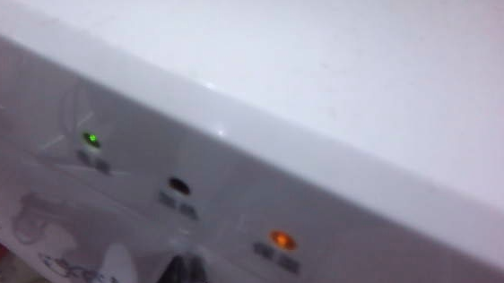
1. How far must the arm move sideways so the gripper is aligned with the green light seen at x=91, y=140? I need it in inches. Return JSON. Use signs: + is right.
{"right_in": -0.9}
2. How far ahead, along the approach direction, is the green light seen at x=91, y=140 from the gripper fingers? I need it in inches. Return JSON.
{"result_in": 0.5}
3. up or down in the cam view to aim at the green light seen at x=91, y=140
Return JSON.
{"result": "up"}
